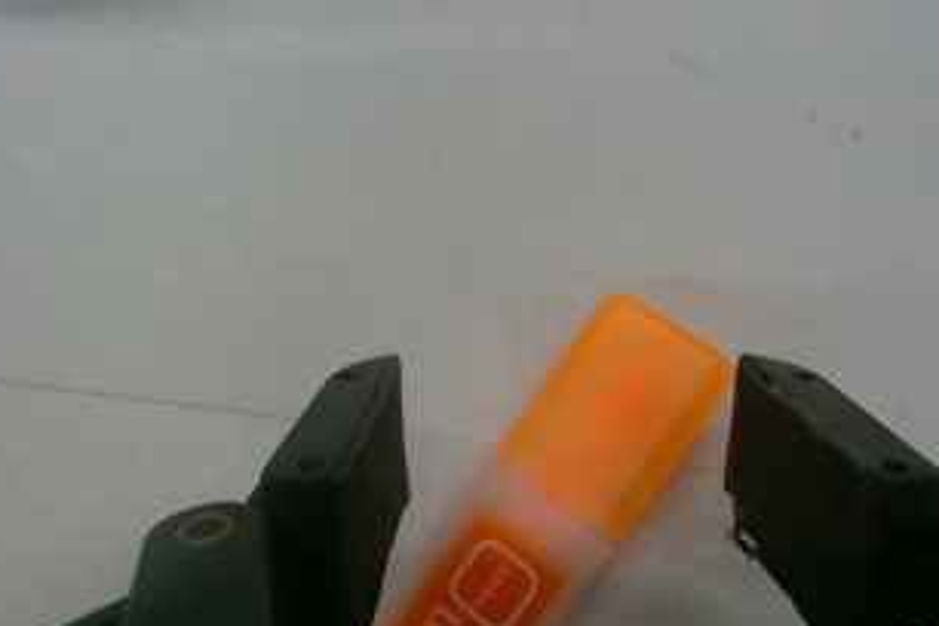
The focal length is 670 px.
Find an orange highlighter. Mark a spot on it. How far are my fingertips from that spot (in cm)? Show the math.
Where the fingertips would meet: at (560, 418), depth ≈ 11.2 cm
Orange highlighter: at (544, 517), depth ≈ 10.8 cm
Forward = object depth − fingertip depth = 10.8 − 11.2 = -0.4 cm
Right of the fingertips ≈ -0.3 cm
Down from the fingertips ≈ 1.6 cm
Straight-line distance = √(forward² + right² + down²) = √((-0.4)² + (-0.3)² + 1.6²) = 1.7 cm
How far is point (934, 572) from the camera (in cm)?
6.7
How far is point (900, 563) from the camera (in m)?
0.069
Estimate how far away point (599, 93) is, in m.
0.144
